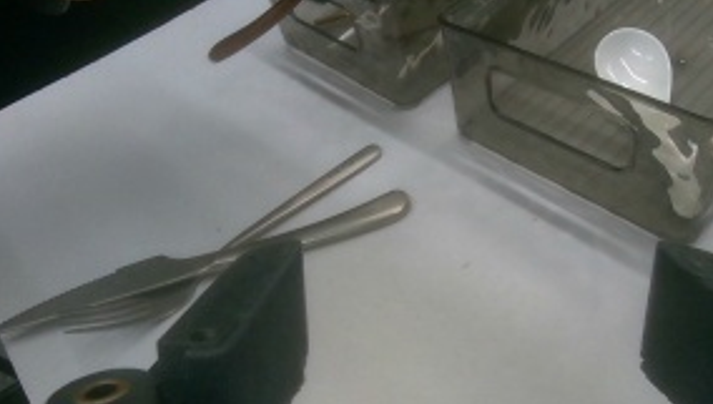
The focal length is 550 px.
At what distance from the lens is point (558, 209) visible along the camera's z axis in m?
0.274

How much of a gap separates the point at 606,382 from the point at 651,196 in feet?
0.281

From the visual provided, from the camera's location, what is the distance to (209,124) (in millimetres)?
403

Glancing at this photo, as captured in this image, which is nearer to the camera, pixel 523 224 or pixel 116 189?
pixel 523 224

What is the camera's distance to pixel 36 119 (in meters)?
0.462

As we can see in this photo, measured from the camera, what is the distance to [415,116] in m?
0.353

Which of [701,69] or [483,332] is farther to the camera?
[701,69]

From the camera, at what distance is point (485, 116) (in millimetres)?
298

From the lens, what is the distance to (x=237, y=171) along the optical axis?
1.183 ft

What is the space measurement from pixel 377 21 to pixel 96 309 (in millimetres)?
219

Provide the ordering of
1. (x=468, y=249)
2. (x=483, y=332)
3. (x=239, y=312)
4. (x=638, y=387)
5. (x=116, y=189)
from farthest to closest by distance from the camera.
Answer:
(x=116, y=189) > (x=468, y=249) > (x=483, y=332) > (x=638, y=387) > (x=239, y=312)

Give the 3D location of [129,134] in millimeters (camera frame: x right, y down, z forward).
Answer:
(-161, -48, 419)

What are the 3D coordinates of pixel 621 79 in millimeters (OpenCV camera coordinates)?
(155, -72, 306)

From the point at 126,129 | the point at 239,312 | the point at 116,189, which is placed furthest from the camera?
the point at 126,129

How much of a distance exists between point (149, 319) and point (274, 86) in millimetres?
195

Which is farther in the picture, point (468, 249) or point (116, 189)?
point (116, 189)

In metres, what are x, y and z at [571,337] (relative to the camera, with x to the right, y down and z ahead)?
(0.094, 0.059, 0.226)

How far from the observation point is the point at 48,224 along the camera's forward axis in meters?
0.370

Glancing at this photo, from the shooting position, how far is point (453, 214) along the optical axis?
29.0 cm

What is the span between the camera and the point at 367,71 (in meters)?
0.368

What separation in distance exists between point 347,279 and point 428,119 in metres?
0.126

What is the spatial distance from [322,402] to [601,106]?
0.576 feet

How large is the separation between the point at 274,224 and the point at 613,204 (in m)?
0.182
